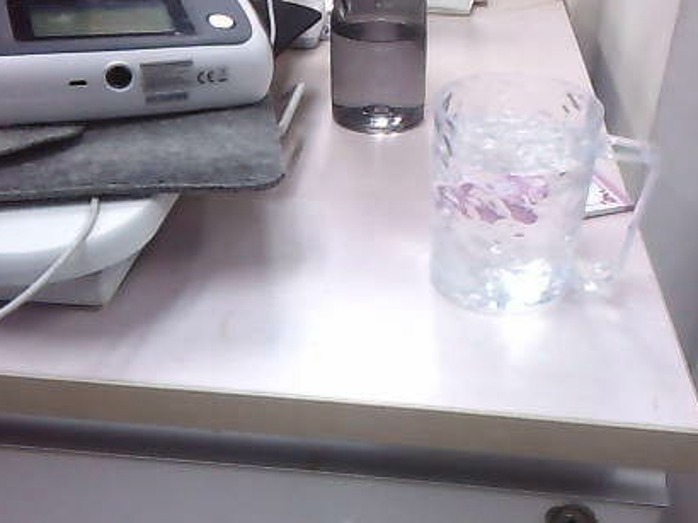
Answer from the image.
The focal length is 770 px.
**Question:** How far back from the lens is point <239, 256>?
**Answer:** Approximately 42.6 centimeters

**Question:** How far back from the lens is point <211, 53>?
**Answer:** Approximately 40.2 centimeters

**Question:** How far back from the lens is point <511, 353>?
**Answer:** Approximately 35.5 centimeters

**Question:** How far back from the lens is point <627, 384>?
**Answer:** Approximately 33.7 centimeters

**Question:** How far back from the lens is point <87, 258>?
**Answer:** Approximately 33.6 centimeters

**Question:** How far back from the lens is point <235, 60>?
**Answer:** Approximately 40.7 centimeters

